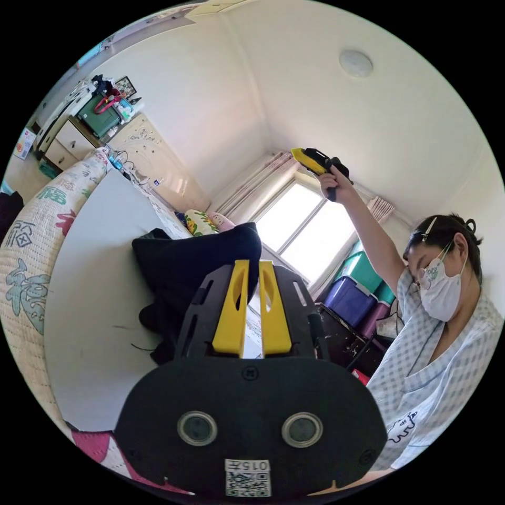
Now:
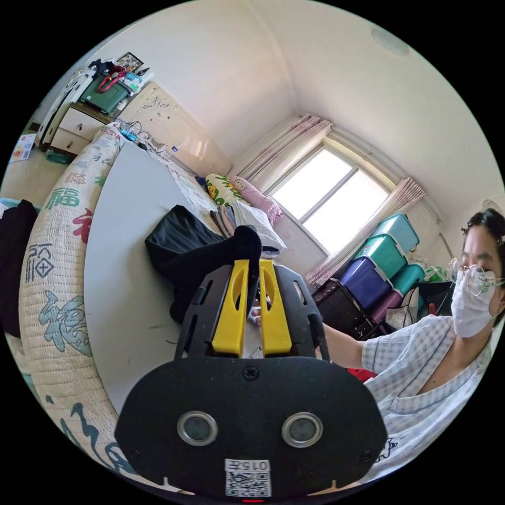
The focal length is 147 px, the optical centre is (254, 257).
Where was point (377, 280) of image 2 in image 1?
[361, 296]
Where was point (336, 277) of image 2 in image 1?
[319, 301]
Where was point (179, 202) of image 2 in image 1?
[159, 227]
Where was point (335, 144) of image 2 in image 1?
[305, 177]
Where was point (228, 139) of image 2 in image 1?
[206, 176]
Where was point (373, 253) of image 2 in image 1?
[352, 272]
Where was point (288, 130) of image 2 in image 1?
[262, 168]
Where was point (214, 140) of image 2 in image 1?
[194, 177]
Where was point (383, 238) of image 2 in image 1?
[360, 256]
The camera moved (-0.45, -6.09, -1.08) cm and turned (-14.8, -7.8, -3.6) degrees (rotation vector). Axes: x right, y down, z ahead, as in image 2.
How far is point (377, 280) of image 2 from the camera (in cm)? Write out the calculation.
Match in image 1: (361, 296)
Lens distortion: too large to triangulate
Estimated depth ~ 104.0 cm
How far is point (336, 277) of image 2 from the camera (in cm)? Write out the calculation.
Match in image 1: (319, 301)
Lens distortion: too large to triangulate
Estimated depth ~ 151.3 cm
